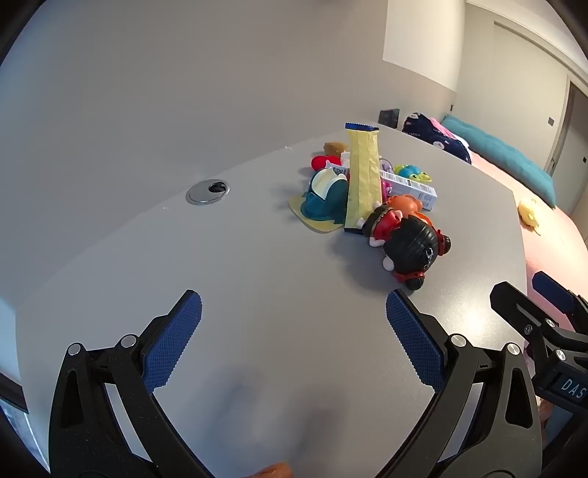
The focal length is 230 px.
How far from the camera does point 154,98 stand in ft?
0.672

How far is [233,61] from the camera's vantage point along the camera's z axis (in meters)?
0.251

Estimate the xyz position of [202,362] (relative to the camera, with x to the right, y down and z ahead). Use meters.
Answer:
(-0.074, 0.101, 0.149)

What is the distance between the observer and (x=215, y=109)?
0.926 feet

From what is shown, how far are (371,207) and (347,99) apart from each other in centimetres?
38.8

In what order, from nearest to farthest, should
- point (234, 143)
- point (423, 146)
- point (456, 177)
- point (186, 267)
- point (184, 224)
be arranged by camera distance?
point (186, 267), point (184, 224), point (234, 143), point (456, 177), point (423, 146)

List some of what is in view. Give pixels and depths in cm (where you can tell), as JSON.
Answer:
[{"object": "teal toy", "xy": [325, 200], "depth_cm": 26.3}, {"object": "white carton box", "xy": [411, 189], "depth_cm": 29.2}, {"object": "long yellow wrapper", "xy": [361, 176], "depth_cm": 26.0}, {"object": "cable grommet", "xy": [207, 191]}, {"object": "grey table", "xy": [257, 257], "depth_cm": 23.1}]

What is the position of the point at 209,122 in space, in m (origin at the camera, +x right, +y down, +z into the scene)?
(-0.126, -0.165, 0.287)

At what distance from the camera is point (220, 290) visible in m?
0.199

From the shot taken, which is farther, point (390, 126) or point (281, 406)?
point (390, 126)

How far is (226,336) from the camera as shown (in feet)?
0.550

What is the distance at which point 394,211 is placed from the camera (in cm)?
22.1

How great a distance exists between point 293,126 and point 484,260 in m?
0.410

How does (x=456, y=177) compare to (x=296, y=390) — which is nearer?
(x=296, y=390)

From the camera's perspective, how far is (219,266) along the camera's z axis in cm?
22.0

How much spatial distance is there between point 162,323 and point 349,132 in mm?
290

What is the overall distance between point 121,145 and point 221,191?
162 millimetres

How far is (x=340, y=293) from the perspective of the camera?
0.666ft
